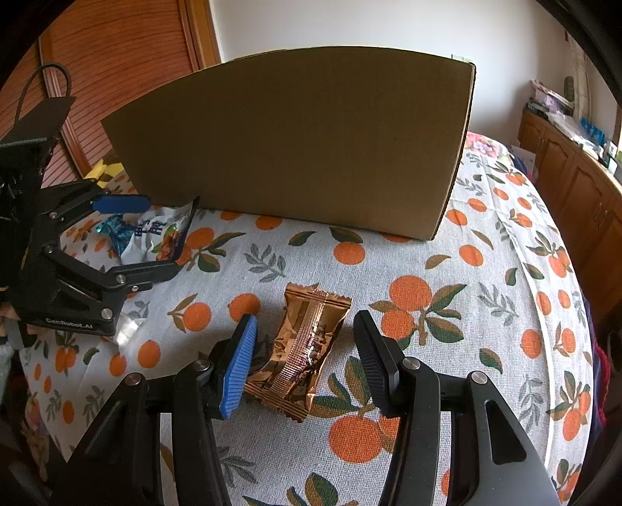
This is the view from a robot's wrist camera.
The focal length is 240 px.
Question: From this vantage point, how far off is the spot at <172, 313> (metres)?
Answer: 0.141

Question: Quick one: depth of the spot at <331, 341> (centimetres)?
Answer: 11.3

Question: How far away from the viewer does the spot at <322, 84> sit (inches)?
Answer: 3.7

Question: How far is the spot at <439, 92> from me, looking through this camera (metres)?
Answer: 0.078

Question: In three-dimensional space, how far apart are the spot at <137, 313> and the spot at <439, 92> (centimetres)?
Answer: 22.8

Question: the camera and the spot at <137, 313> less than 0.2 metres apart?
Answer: Yes

